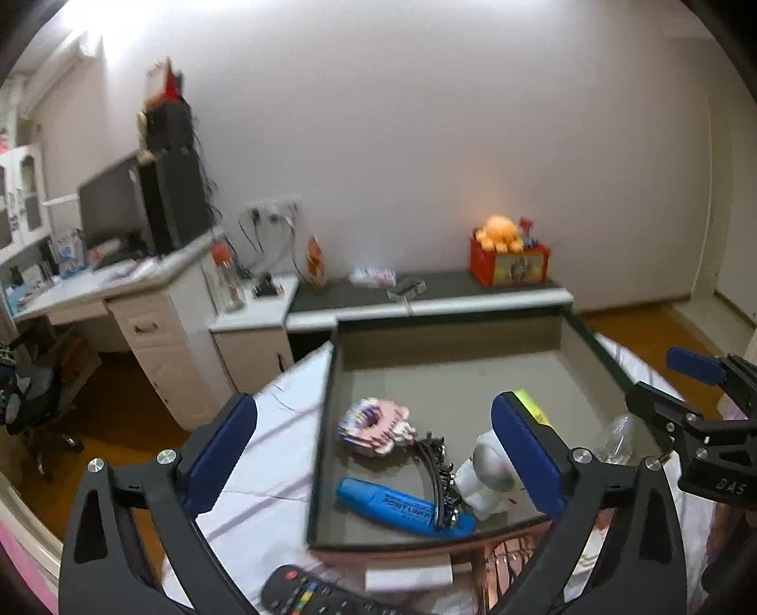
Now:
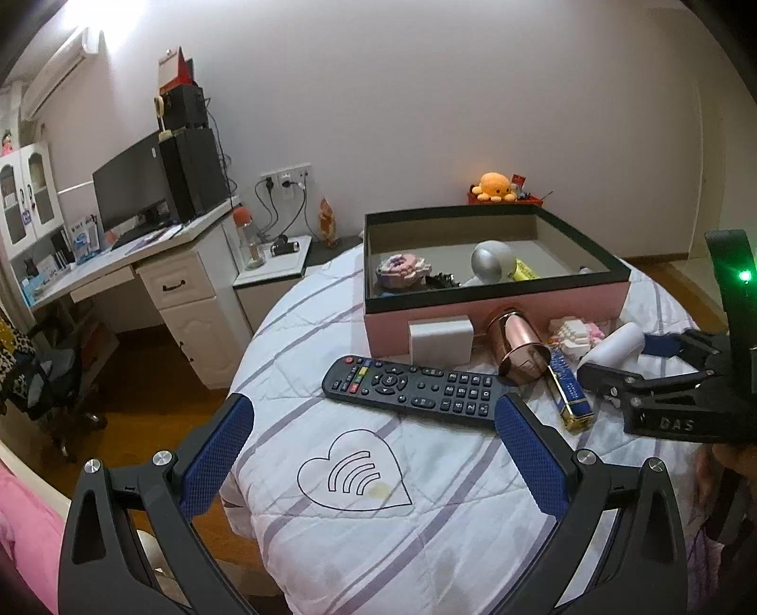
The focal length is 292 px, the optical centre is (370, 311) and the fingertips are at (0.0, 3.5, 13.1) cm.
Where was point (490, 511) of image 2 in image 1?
out of view
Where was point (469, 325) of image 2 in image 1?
[449, 575]
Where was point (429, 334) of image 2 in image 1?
[392, 590]
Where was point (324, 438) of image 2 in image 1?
out of view
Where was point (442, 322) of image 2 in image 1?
[413, 569]
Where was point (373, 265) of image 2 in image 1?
[341, 400]
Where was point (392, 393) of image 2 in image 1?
out of view
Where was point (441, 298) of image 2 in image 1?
[413, 544]
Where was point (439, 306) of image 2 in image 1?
[411, 551]
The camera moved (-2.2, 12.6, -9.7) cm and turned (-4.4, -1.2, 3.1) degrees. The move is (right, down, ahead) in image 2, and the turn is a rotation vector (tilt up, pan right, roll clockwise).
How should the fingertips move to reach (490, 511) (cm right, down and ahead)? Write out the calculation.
Match in image 1: out of view, so can't triangulate
Estimated depth ≈ 12.6 cm
Right of the camera ≈ 6.8 cm
Down from the camera ≈ 11.4 cm
From the fingertips = (right, down, depth) − fingertips = (6.8, 11.4, 12.6) − (0.0, 3.5, 13.1) = (6.8, 7.9, -0.5) cm
Between the fingers? no
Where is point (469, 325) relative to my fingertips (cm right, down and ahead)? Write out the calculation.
Match in image 1: (449, 575)
Lens distortion: too large to triangulate
Estimated depth ≈ 21.3 cm
Right of the camera ≈ 7.5 cm
Down from the camera ≈ 1.1 cm
From the fingertips = (right, down, depth) − fingertips = (7.5, 1.1, 21.3) − (0.0, 3.5, 13.1) = (7.5, -2.4, 8.2) cm
Between the fingers? no
